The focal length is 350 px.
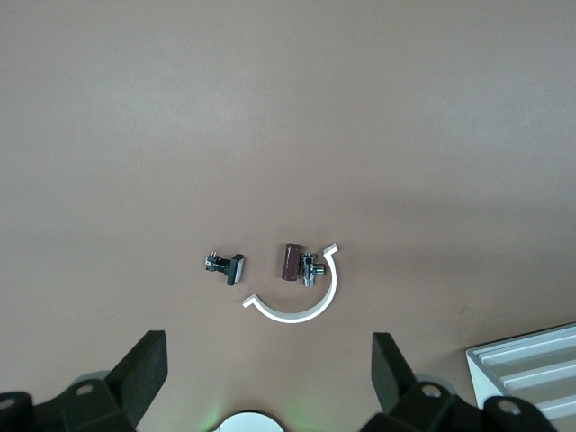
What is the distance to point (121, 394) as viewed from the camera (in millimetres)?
114

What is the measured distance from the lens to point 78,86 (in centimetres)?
56.8

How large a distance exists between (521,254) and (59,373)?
35.45 inches

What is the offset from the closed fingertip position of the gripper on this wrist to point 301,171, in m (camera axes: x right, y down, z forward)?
(0.029, -0.144, 0.428)

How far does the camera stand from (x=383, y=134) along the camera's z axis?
1.896ft

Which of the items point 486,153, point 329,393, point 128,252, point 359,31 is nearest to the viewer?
point 359,31

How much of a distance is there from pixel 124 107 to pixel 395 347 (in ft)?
1.937

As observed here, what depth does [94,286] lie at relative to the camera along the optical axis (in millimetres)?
641

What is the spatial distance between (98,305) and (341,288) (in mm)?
454

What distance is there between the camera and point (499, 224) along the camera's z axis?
60.7 centimetres

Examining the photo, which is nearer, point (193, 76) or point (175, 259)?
point (193, 76)

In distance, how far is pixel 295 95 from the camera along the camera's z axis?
22.32 inches

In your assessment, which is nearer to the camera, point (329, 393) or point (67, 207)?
point (67, 207)

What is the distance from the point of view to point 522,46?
54.6 cm

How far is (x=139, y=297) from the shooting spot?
644 mm

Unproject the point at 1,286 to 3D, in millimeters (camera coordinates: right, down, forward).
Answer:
(-538, 124, 643)

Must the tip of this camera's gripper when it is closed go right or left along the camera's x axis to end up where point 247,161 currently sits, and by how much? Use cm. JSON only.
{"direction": "left", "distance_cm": 6.2}

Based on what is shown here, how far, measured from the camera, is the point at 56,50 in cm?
55.7

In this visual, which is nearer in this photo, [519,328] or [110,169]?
[110,169]

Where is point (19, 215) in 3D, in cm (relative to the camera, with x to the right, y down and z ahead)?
(-48.3, -0.8, 61.4)

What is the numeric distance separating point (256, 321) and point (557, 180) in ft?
1.915

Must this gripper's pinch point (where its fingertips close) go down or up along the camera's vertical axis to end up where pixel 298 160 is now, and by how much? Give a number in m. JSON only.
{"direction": "up", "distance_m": 0.162}

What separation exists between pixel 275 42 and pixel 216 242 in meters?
0.346

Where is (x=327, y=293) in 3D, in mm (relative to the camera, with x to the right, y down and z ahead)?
(66, 134, 633)

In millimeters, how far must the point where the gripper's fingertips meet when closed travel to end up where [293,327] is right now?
507

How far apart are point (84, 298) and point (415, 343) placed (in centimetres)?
62.7

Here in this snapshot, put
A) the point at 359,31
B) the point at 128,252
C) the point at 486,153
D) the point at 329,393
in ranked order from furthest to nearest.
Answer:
the point at 329,393, the point at 128,252, the point at 486,153, the point at 359,31
